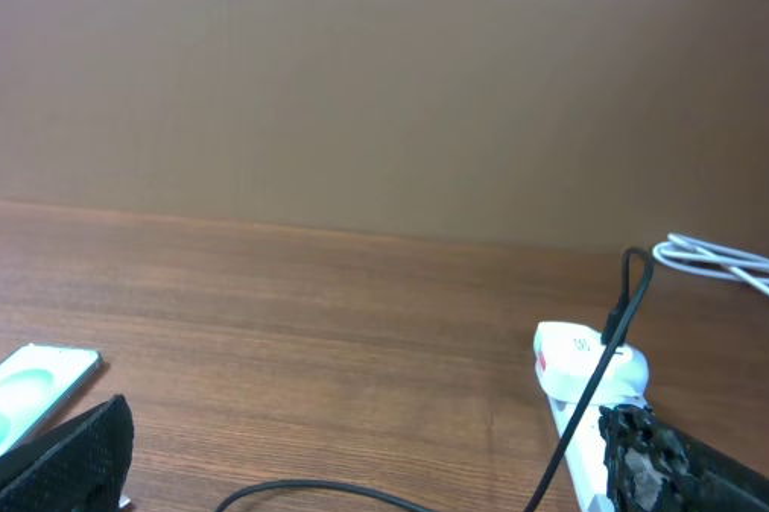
[INFO] the phone L/R of the jaws: left
[INFO] forward fingertip travel left to the phone: 188 mm
